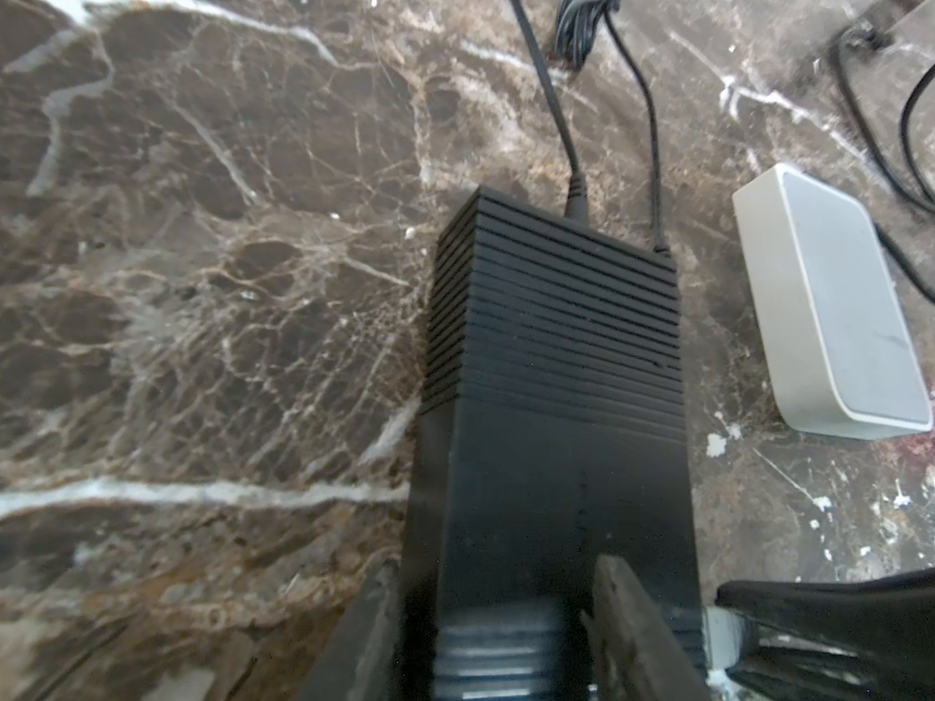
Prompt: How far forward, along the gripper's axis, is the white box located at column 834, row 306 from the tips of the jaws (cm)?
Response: 10.7

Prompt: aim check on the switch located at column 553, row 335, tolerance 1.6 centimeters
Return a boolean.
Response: false

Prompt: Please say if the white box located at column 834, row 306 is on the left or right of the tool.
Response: right

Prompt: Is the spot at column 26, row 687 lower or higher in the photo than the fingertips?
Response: lower

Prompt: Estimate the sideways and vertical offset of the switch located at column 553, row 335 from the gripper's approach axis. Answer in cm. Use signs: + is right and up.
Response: [1.4, 3.5]

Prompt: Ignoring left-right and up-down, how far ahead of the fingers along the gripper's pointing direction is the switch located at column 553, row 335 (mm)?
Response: 35

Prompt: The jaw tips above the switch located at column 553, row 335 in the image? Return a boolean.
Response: false

